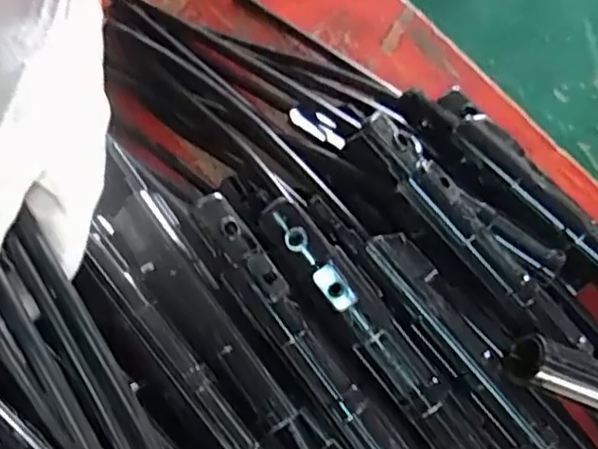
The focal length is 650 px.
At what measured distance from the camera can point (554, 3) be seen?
155.6 cm

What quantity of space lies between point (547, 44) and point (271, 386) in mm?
1373

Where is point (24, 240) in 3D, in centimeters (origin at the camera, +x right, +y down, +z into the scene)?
(-12.6, 0.8, 29.0)

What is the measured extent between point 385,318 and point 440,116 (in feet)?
0.476

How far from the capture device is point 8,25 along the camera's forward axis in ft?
0.950

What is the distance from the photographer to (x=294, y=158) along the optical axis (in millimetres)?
417

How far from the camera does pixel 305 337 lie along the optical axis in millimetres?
359

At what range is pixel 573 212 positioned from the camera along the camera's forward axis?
0.432 metres

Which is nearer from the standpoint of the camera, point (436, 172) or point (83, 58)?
point (83, 58)

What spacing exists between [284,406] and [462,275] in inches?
5.36

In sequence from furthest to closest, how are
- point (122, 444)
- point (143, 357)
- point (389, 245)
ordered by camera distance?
point (389, 245)
point (143, 357)
point (122, 444)

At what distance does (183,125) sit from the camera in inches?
18.04

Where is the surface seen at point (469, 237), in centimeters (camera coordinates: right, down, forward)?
(10.0, 0.9, 39.7)

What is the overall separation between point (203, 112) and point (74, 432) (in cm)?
24.6

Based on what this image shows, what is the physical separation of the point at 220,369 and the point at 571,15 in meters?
1.433

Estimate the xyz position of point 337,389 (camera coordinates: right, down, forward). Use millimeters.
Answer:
(20, 92, 354)

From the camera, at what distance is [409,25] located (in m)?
0.532

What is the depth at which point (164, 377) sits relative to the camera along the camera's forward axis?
0.341m

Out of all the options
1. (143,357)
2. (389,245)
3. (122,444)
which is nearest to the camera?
(122,444)

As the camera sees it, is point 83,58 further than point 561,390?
No

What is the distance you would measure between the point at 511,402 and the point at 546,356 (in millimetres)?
37

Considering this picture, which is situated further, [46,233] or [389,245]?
[389,245]

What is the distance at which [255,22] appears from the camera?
0.522 meters
